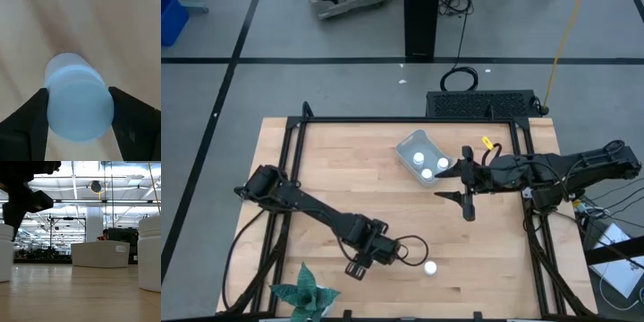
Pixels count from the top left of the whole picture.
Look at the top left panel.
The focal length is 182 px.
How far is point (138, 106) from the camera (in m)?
0.077
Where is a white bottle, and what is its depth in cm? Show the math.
Pixel: (78, 96)
Edges: (48, 99), (110, 94)
Apparent span = sqrt((110 - 48)^2 + (99 - 94)^2) = 62 px
Physical span: about 3.0 cm
Depth = focal length * physical span / apparent span = 182 * 3.0 / 62 = 8.8 cm
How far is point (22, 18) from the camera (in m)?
0.147
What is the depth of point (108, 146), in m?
0.178
